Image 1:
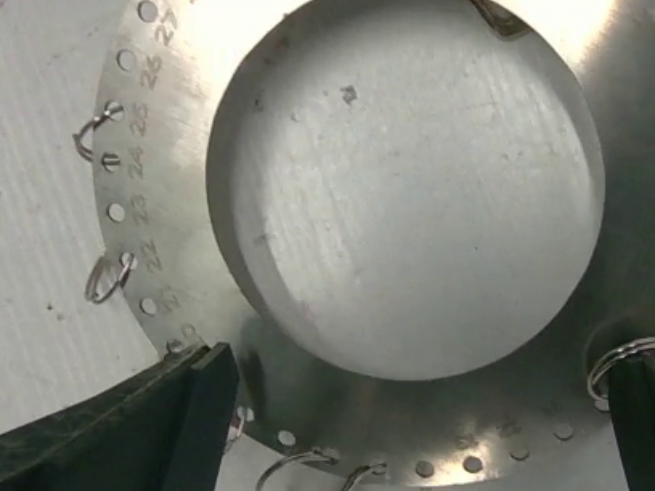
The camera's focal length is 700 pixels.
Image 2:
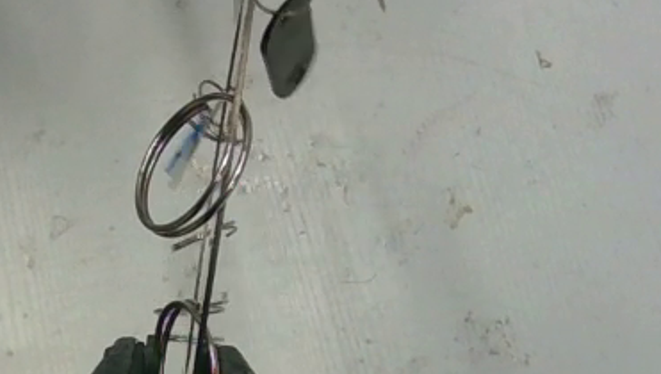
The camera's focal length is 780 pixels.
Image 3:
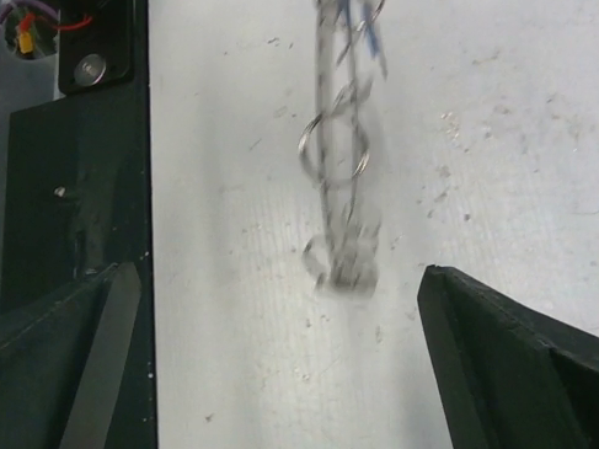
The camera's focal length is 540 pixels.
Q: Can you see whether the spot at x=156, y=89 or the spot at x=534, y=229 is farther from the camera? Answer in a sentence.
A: The spot at x=156, y=89 is further away.
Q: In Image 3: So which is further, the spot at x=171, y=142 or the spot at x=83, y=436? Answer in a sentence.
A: I think the spot at x=171, y=142.
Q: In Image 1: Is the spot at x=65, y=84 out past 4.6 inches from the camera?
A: Yes.
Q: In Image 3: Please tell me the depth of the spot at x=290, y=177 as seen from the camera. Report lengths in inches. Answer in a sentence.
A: The spot at x=290, y=177 sits about 15.0 inches away.
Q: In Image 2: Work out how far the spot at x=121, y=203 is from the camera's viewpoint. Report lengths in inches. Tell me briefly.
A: 15.8 inches, roughly.
